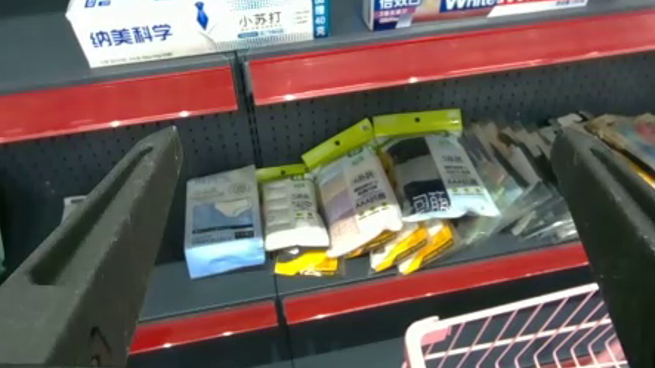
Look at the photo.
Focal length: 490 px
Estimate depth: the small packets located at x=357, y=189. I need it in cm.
77.1 cm
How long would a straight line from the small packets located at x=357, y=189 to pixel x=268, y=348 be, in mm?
444 mm
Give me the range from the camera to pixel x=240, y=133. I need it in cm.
82.7 cm
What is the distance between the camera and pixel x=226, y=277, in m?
0.749 m
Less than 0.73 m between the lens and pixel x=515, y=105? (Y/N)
N
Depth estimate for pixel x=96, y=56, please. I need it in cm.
41.4 cm
